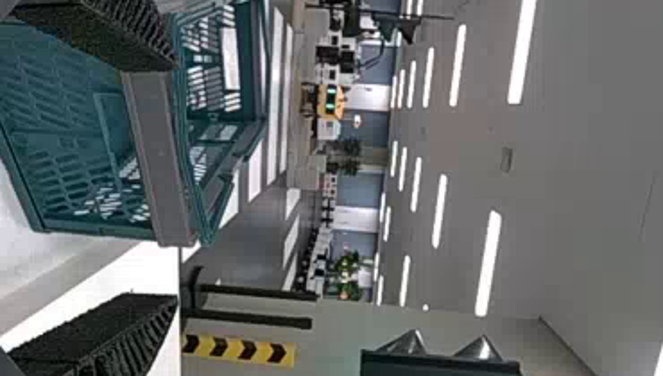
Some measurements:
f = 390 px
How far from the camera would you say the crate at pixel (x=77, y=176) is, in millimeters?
Approximately 338 millimeters.
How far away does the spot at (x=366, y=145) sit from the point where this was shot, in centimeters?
Approximately 1053.2 centimeters.
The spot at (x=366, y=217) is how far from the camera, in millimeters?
Approximately 10677 millimeters.
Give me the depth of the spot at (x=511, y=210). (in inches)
Approximately 152.7 inches.
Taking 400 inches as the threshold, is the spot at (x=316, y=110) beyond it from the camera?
Nope.
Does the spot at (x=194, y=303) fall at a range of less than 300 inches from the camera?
Yep.
